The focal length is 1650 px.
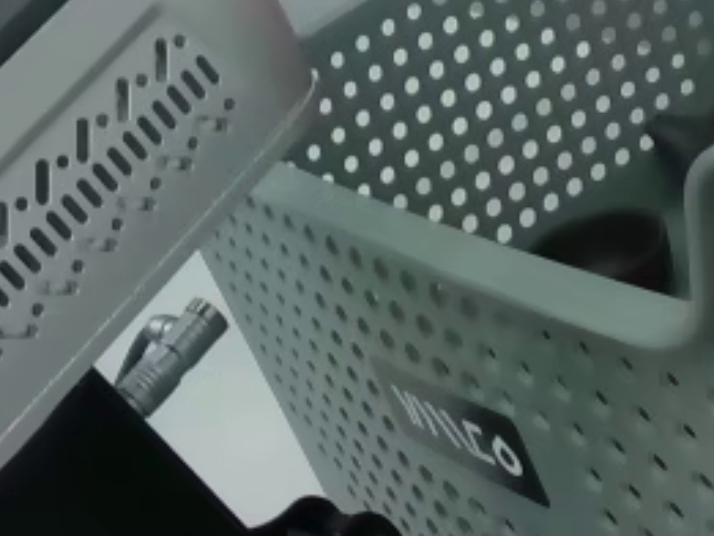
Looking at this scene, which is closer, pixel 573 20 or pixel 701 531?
pixel 701 531

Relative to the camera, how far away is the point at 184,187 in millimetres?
243

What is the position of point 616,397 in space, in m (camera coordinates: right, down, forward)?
(0.042, 0.021, 0.268)

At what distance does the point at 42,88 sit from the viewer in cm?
22.7

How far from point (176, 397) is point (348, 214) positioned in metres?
0.303

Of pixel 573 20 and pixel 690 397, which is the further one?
pixel 573 20

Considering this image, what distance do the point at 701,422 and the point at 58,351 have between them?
0.097 meters

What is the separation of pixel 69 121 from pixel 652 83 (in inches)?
13.76

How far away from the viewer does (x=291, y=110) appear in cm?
25.5

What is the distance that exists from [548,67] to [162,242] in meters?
0.308

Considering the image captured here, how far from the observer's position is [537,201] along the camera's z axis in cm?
54.1

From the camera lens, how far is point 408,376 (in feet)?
1.116

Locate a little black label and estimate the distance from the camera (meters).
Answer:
(471, 436), 0.328 meters

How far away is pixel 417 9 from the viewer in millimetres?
506

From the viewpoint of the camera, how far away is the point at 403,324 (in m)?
0.325

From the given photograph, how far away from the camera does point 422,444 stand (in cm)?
35.7

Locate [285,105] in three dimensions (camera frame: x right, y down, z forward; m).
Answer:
(-0.011, -0.025, 0.254)
